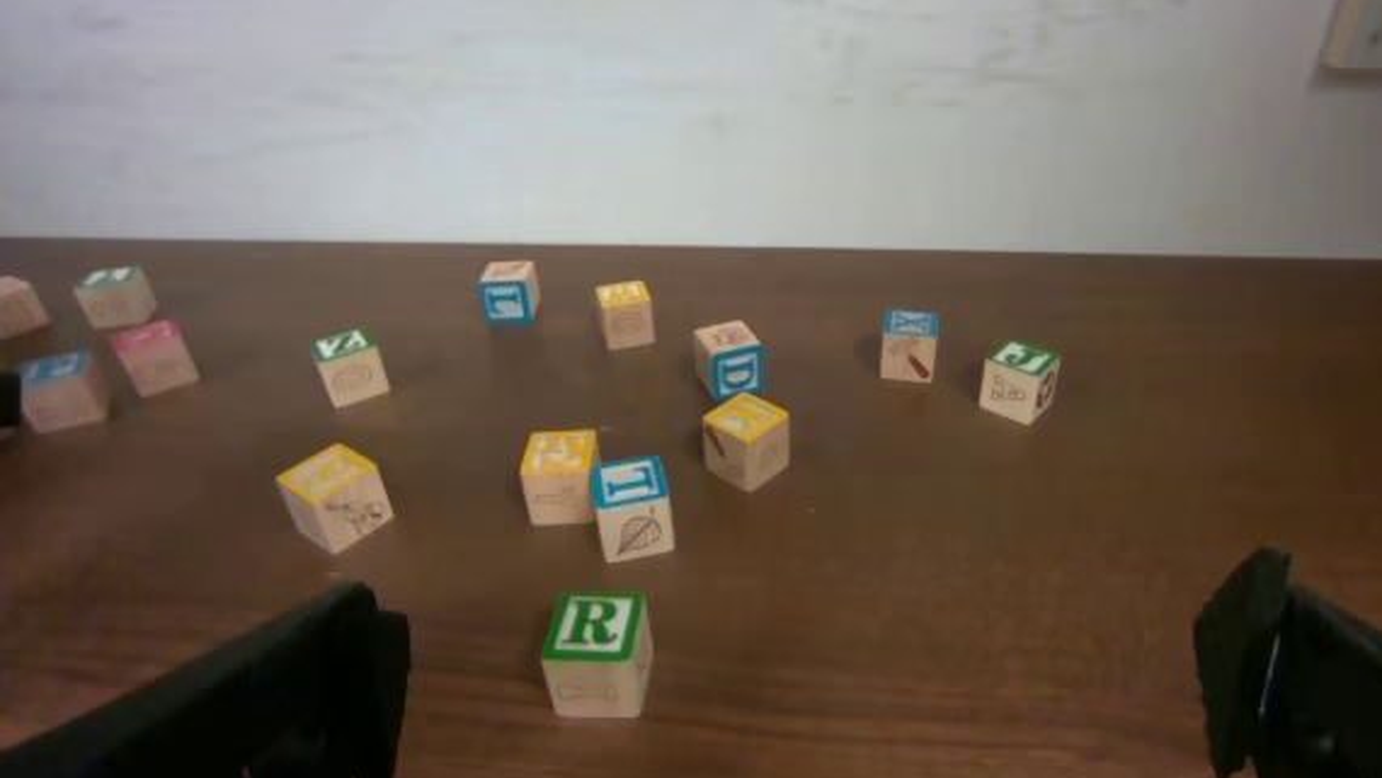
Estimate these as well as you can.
Input: the small cube located at (1021,364), width
A: 52 millimeters
B: 36 millimeters
Output: B
Input: Give me the range from the camera to the green-bordered cube located at (347,357).
A: 213 millimeters
B: 434 millimeters
Output: B
